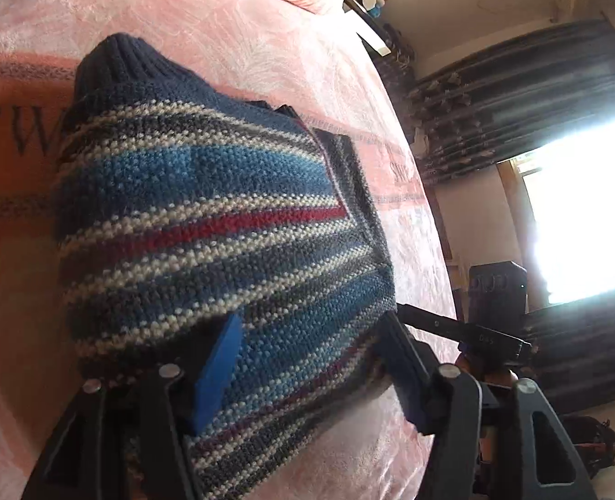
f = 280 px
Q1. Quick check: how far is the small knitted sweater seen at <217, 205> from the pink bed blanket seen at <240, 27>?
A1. Roughly 29 cm.

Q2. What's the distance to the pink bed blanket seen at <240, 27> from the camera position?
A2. Roughly 26 cm.

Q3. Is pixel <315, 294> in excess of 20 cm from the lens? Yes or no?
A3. No.

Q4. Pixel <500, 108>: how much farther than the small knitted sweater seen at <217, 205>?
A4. Roughly 159 cm.

